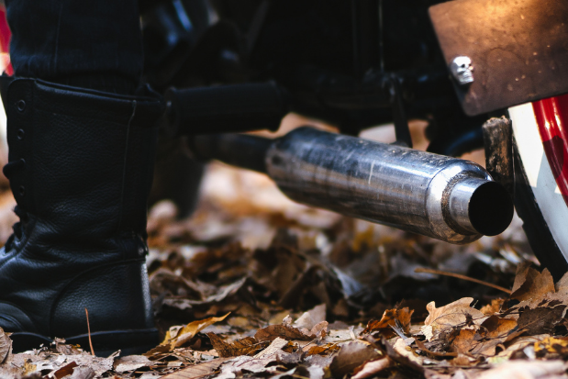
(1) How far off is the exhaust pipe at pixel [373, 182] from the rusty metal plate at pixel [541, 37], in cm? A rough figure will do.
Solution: 24 centimeters
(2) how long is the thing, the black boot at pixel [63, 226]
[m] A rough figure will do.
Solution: 0.28 meters
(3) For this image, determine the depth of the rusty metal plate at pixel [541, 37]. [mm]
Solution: 1442 millimeters
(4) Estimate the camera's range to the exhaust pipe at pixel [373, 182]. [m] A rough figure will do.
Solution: 1.56 meters
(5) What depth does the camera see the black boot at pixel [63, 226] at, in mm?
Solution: 1558 millimeters
